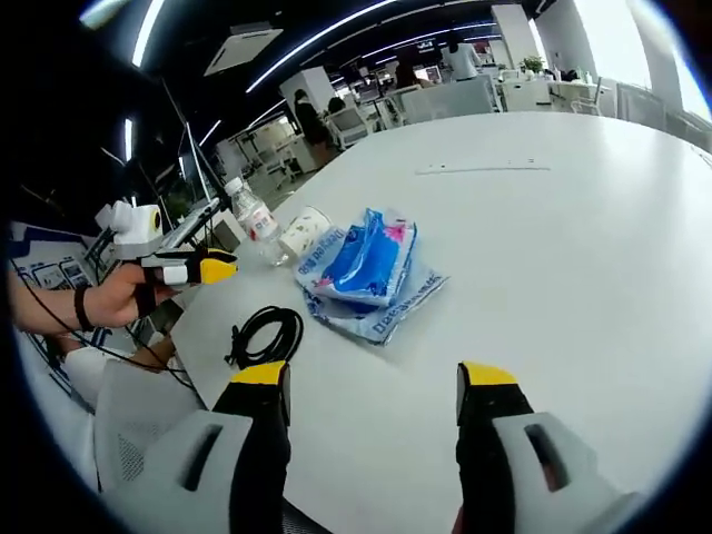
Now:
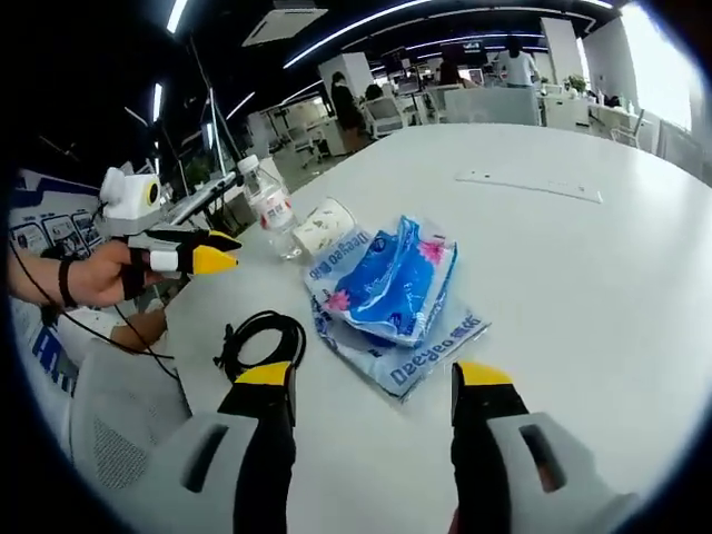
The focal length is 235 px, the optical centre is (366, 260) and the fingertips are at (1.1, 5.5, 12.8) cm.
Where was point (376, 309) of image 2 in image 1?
[354, 280]
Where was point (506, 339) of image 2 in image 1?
[466, 292]
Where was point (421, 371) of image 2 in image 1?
[396, 319]
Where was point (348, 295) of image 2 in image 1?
[332, 278]
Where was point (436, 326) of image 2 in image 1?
[405, 287]
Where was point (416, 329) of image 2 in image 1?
[389, 291]
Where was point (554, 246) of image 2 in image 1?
[506, 212]
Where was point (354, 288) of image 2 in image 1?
[336, 272]
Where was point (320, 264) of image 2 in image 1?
[306, 261]
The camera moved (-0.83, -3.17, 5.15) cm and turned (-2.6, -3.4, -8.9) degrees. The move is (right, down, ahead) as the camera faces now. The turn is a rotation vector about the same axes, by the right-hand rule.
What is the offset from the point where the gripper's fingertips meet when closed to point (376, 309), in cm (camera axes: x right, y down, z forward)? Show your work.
In image 1: (354, 280)
Lens distortion: small
Corrected for the turn = (354, 280) rotated by (2.6, 3.4, 8.9) degrees = (366, 268)
Disparity in y = 268 - 309 = -41 px
Pixels from centre = 268 - 260 = 8 px
Depth = (focal length * move down - pixels from centre * move ahead) / disparity = (235 * (-3.17) - 8 * 5.15) / (-41) = (-744.95 - 41.2) / (-41) = -786.15 / (-41) = 19.2 cm
Right of the camera = (x - centre x) * depth / focal length = (376 - 366) * 19.2 / 235 = 0.8 cm
Down from the camera = (y - centre y) * depth / focal length = (309 - 260) * 19.2 / 235 = 4.0 cm
Offset = (right, down, depth) - fingertips = (0.8, 4.0, 19.2) - (1.1, 5.5, 12.8) = (-0.3, -1.5, 6.4) cm
Between the fingers? no
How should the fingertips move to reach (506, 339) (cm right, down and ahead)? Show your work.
In image 1: (466, 292)
Lens distortion: too large to triangulate
Estimated depth ~ 16.8 cm
Right of the camera ~ 12.1 cm
Down from the camera ~ 6.9 cm
Offset = (right, down, depth) - fingertips = (12.1, 6.9, 16.8) - (1.1, 5.5, 12.8) = (11.0, 1.4, 4.0) cm
Between the fingers? no
